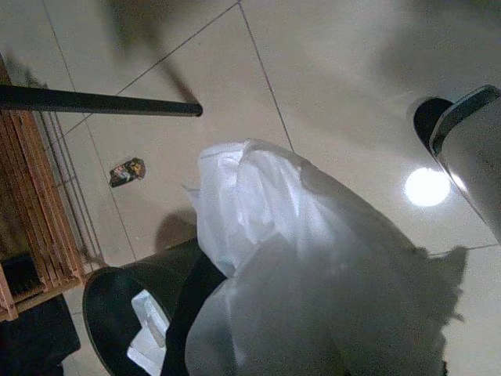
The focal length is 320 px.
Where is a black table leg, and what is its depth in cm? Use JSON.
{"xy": [94, 101], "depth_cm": 44.3}
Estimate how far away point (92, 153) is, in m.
0.921
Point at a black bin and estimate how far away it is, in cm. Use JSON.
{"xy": [109, 306], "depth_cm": 70.3}
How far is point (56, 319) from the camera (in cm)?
109.9
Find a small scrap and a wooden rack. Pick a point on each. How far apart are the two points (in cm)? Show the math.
Small scrap: at (126, 170), depth ≈ 83.2 cm
Wooden rack: at (30, 204), depth ≈ 94.2 cm
Gap in the image plane ≈ 34.3 cm
Depth gap = 94.2 - 83.2 = 11.0 cm
Straight-line distance = √(gap in the image plane² + depth gap²) = √(34.3² + 11.0²) = 36.0 cm
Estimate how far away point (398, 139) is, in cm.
53.1
